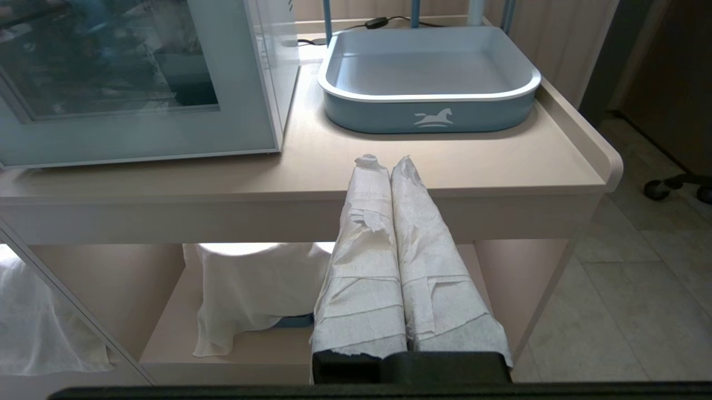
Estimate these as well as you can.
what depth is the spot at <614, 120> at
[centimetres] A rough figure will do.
204
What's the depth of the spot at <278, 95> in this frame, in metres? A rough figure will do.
0.50
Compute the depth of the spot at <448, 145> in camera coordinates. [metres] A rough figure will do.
0.52
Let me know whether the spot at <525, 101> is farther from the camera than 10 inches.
Yes
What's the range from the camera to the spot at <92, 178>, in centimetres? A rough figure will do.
49
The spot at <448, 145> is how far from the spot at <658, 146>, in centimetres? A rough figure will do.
209
